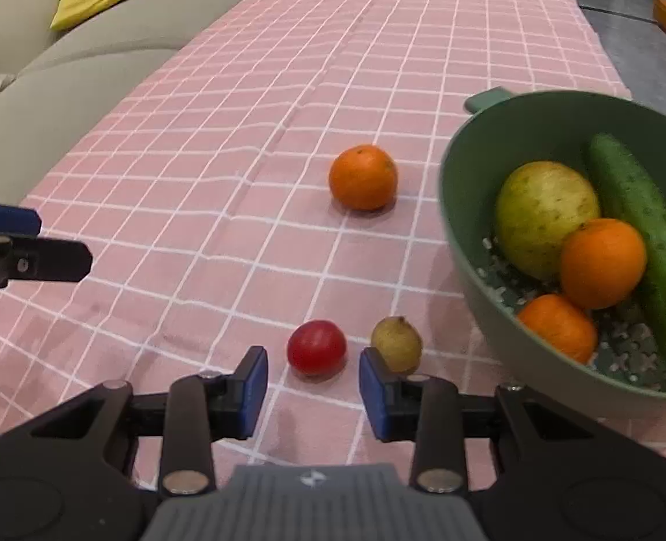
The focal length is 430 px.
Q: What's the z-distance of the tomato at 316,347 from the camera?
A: 21.6cm
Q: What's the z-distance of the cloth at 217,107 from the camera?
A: 43.7cm
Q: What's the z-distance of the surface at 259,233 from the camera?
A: 30.0cm
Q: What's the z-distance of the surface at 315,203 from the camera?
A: 31.2cm
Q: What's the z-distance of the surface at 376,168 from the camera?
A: 27.6cm
